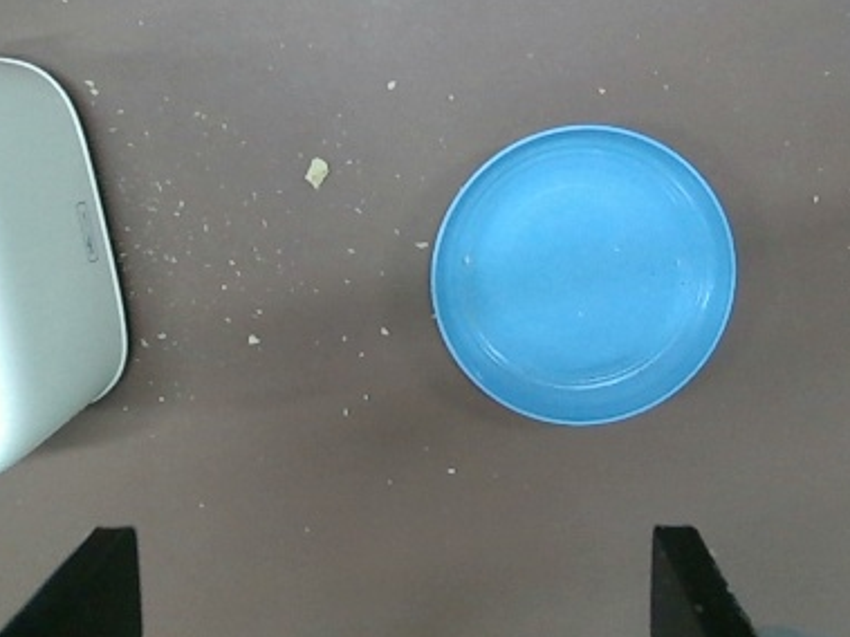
the blue plate est. width: 7.8 in
